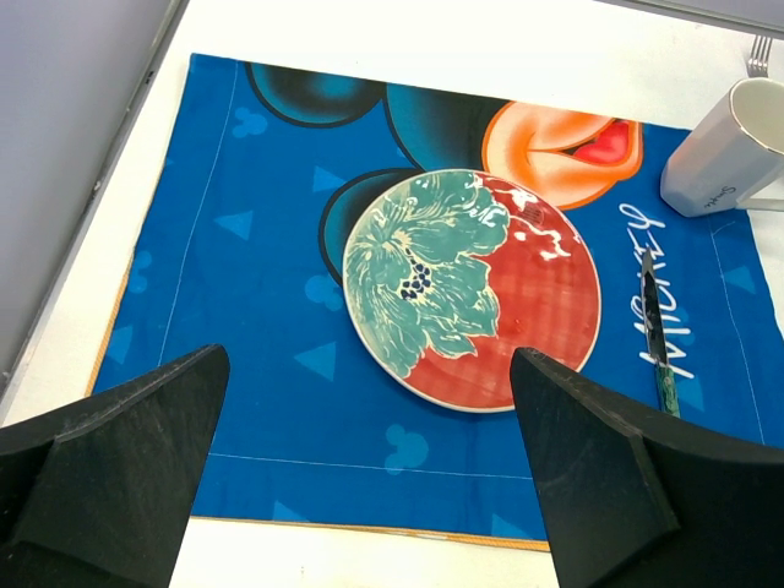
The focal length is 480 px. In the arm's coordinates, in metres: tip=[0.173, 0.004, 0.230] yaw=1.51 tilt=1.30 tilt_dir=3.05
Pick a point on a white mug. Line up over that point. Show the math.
White mug: pixel (730, 156)
Going straight down, the gripper lands at: (344, 445)
Offset right in the picture ≈ 0.307 m
Offset up in the picture ≈ 0.226 m
Picture right, in the arm's axes = (cos(yaw), sin(yaw)) = (cos(1.51), sin(1.51)) = (0.061, 0.998)
Picture up, in the arm's axes = (-sin(yaw), cos(yaw)) = (-0.998, 0.061)
Move = offset right · picture right + offset up · picture up = 0.307 · (0.061, 0.998) + 0.226 · (-0.998, 0.061) = (-0.207, 0.320) m
Target = tip + move = (0.173, 0.004) + (-0.207, 0.320) = (-0.034, 0.324) m
Length of the move = √((-0.207)² + 0.320²) = 0.381 m
Lined up before moving (within 0.02 m)? 0.381 ≥ 0.02, so no
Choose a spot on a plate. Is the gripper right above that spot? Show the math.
Plate: pixel (467, 270)
Going straight down, the gripper lands at: (344, 445)
Offset right in the picture ≈ 0.098 m
Offset up in the picture ≈ 0.146 m
Picture right, in the arm's axes = (cos(yaw), sin(yaw)) = (cos(1.51), sin(1.51)) = (0.061, 0.998)
Picture up, in the arm's axes = (-sin(yaw), cos(yaw)) = (-0.998, 0.061)
Move = offset right · picture right + offset up · picture up = 0.098 · (0.061, 0.998) + 0.146 · (-0.998, 0.061) = (-0.140, 0.107) m
Target = tip + move = (0.173, 0.004) + (-0.140, 0.107) = (0.033, 0.111) m
Length of the move = √((-0.140)² + 0.107²) = 0.176 m
Lined up (within 0.02 m)? 0.176 ≥ 0.02, so no
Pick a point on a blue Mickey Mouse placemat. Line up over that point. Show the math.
Blue Mickey Mouse placemat: pixel (282, 153)
Going straight down, the gripper lands at: (344, 445)
Offset right in the picture ≈ -0.070 m
Offset up in the picture ≈ 0.261 m
Picture right, in the arm's axes = (cos(yaw), sin(yaw)) = (cos(1.51), sin(1.51)) = (0.061, 0.998)
Picture up, in the arm's axes = (-sin(yaw), cos(yaw)) = (-0.998, 0.061)
Move = offset right · picture right + offset up · picture up = -0.070 · (0.061, 0.998) + 0.261 · (-0.998, 0.061) = (-0.265, -0.054) m
Target = tip + move = (0.173, 0.004) + (-0.265, -0.054) = (-0.092, -0.050) m
Length of the move = √((-0.265)² + (-0.054)²) = 0.270 m
Lined up before moving (within 0.02 m)? 0.270 ≥ 0.02, so no
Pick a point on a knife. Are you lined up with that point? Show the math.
Knife: pixel (654, 330)
Going straight down, the gripper lands at: (344, 445)
Offset right in the picture ≈ 0.268 m
Offset up in the picture ≈ 0.102 m
Picture right, in the arm's axes = (cos(yaw), sin(yaw)) = (cos(1.51), sin(1.51)) = (0.061, 0.998)
Picture up, in the arm's axes = (-sin(yaw), cos(yaw)) = (-0.998, 0.061)
Move = offset right · picture right + offset up · picture up = 0.268 · (0.061, 0.998) + 0.102 · (-0.998, 0.061) = (-0.085, 0.274) m
Target = tip + move = (0.173, 0.004) + (-0.085, 0.274) = (0.088, 0.278) m
Length of the move = √((-0.085)² + 0.274²) = 0.287 m
Lined up (within 0.02 m)? 0.287 ≥ 0.02, so no
